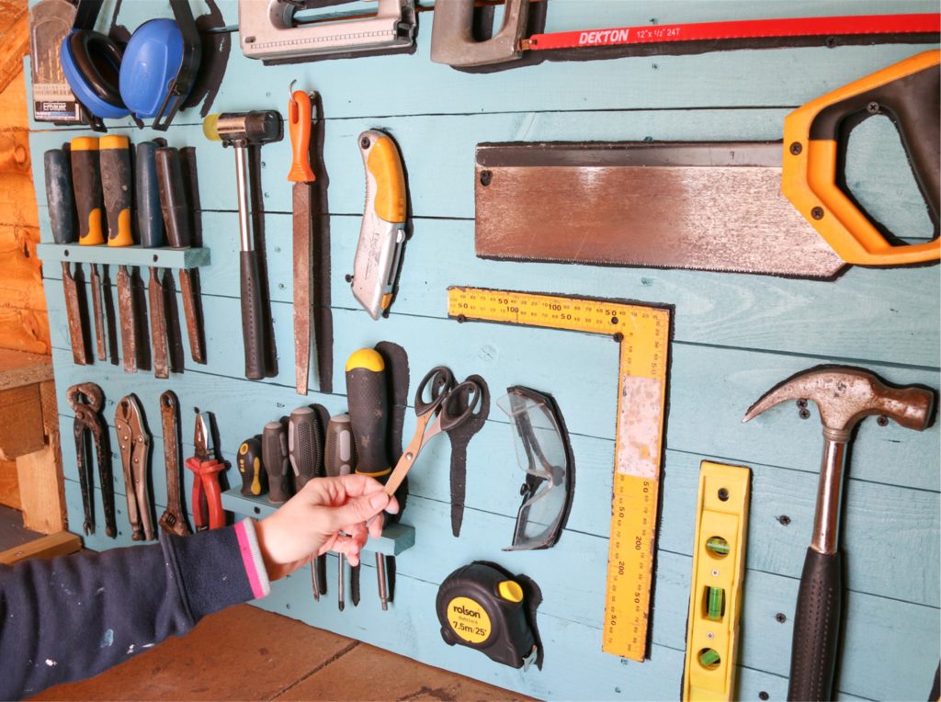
Question: Determine the length of the screwdriver at [368, 427]. In centimeters, please.
Answer: 25 cm

Question: How far does the retractable utility knife extend at its longest (centimeters)?
Answer: 17 cm

Question: How wide is the screwdriver at [368, 427] where the fingers would close on it (centimeters)?
Answer: 3 cm

Question: how wide would u say the retractable utility knife is
In centimeters, please.
Answer: 4 cm

Question: What does the safety glasses measure lengthwise (centimeters)?
Answer: 14 cm

